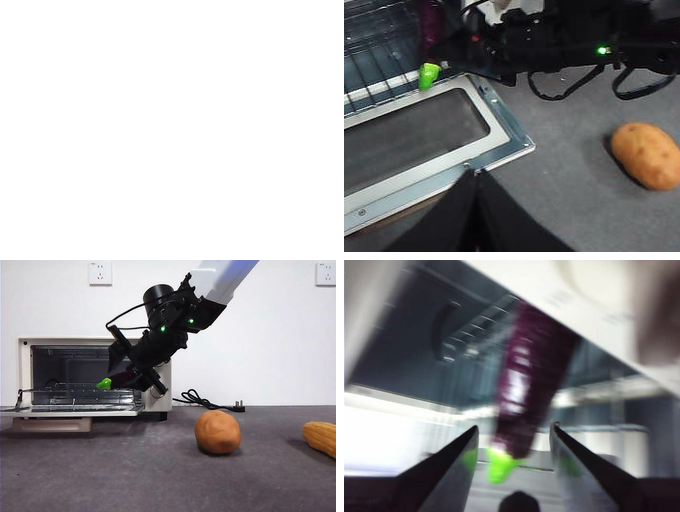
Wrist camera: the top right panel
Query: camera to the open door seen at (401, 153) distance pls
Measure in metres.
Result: ~0.547m
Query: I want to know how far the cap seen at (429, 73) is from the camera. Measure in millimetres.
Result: ~526mm
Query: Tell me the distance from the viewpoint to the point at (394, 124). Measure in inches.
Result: ~22.5in
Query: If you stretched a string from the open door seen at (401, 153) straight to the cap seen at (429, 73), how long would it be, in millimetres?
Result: ~107mm
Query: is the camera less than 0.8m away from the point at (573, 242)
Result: yep
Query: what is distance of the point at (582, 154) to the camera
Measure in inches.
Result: ~22.6in
